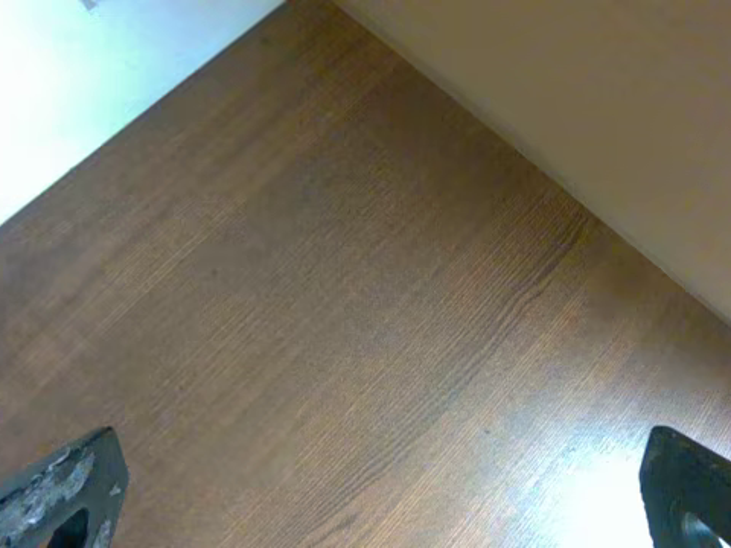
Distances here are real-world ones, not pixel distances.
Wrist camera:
1. how far away is the spot at x=582, y=233 from the spot at x=35, y=227
53.3 cm
2. Guess how far the spot at x=172, y=457 is from the lens.
42.7 cm
3. What's the as-the-crow-flies distance from the spot at x=398, y=108 to the spot at x=564, y=378?
32.1 cm
